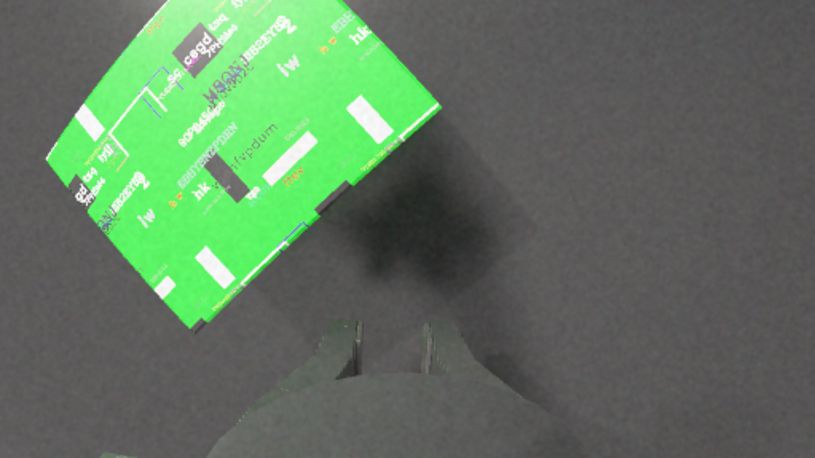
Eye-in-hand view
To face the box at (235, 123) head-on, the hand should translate 4 cm to the left and 7 cm up.
